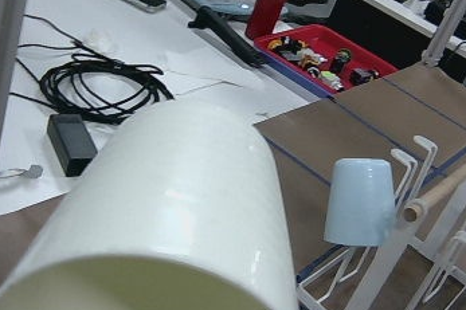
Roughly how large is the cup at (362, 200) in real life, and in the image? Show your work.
Real span ≈ 7.9 cm
Edges: (358, 246), (366, 159)
Span in the image = √((366 - 358)² + (246 - 159)²) = 87 px
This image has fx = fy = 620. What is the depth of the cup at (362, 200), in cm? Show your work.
Distance = focal length · real span / span in the image = 620 · 7.9 / 87 = 56.3 cm
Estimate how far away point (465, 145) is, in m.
1.157
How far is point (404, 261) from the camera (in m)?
0.785
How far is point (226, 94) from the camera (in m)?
1.161
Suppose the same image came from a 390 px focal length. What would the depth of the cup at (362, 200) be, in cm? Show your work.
Distance = focal length · real span / span in the image = 390 · 7.9 / 87 = 35.4 cm
